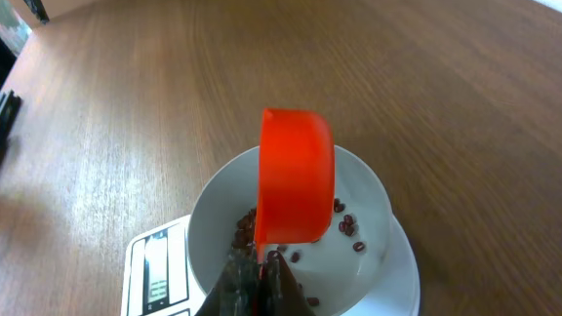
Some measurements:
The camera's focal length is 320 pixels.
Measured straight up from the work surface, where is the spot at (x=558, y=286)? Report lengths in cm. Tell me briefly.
Measured up from the work surface, the spot at (x=558, y=286) is at 0.0 centimetres.
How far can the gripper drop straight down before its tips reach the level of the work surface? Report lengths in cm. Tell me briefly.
The tool tip's height over the work surface is 15.9 centimetres.
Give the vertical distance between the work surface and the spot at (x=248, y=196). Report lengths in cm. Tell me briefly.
Measured up from the work surface, the spot at (x=248, y=196) is at 6.1 centimetres.
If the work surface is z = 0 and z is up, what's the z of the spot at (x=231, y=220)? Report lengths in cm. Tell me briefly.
Measured up from the work surface, the spot at (x=231, y=220) is at 6.1 centimetres.
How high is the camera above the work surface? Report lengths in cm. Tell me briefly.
The lens's height over the work surface is 25.1 centimetres.
